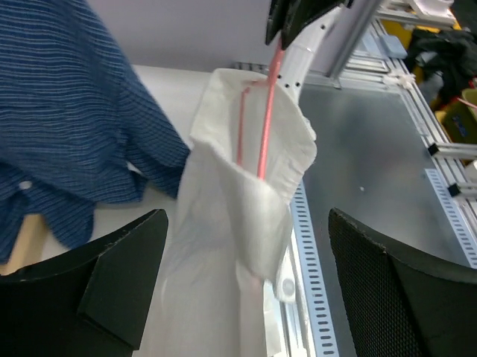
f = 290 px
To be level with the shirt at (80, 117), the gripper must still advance 21.3 cm.
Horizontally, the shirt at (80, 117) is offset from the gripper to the left.
